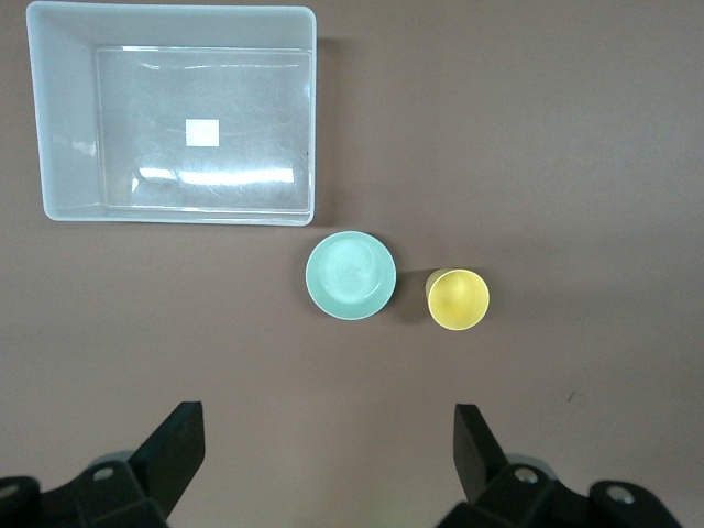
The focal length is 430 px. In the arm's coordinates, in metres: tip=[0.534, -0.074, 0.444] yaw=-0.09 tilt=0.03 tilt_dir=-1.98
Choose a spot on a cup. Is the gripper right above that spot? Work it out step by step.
Cup: at (455, 292)
Going straight down, the gripper lands at: (351, 276)
Error right in the image ~ 0.142 m
Error up in the image ~ -0.019 m
Image right, in the arm's axes = (cos(yaw), sin(yaw)) = (cos(-0.09), sin(-0.09)) = (0.996, -0.090)
Image up, in the arm's axes = (-sin(yaw), cos(yaw)) = (0.090, 0.996)
Move = error right * image right + error up * image up = 0.142 * (0.996, -0.090) + (-0.019) * (0.090, 0.996) = (0.140, -0.032) m
Target = tip + move = (0.534, -0.074) + (0.140, -0.032) = (0.674, -0.106) m
Distance to move = sqrt(0.140**2 + (-0.032)**2) = 0.144 m
Lined up (within 0.02 m)? 0.144 >= 0.02, so no
